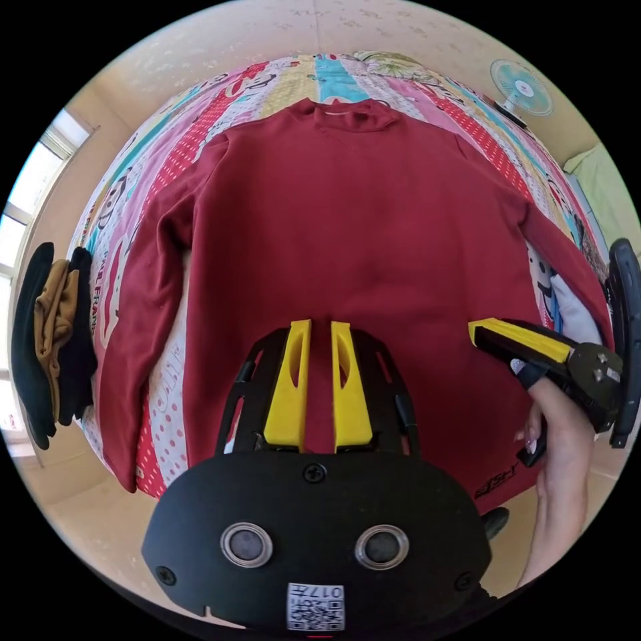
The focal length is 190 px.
What is the depth value of the point at (254, 203), in inches? Answer in a sentence.
=> Along the camera's viewing axis, the point at (254, 203) is 6.7 inches out.
Distance of the point at (381, 250) from camera < 10 inches?
=> Yep
Check whether the distance from the camera to the point at (479, 295) exceeds 4 inches.
=> Yep
Give an estimate of the distance between the point at (457, 390) and the point at (381, 250). Give it in inches. Answer in a sentence.
=> In the real scene, the point at (457, 390) and the point at (381, 250) are separated by 6.3 inches, point to point.
If you measured straight from the point at (479, 295) to the point at (357, 296) with a ruler, what would you get, in inches? Answer in a sentence.
=> In the real scene, the point at (479, 295) and the point at (357, 296) are separated by 5.6 inches, point to point.
Could you estimate how far the point at (457, 390) is from the camera, in inches? Answer in a sentence.
=> The image puts the point at (457, 390) at a depth of 6.1 inches.
Depth estimate for the point at (357, 296), please. Give it in inches. Answer in a sentence.
=> The point at (357, 296) has a depth from the camera of 6.6 inches.
What's the distance from my viewpoint to the point at (236, 261), in inches? Tell me briefly.
=> The depth of the point at (236, 261) is 6.5 inches.
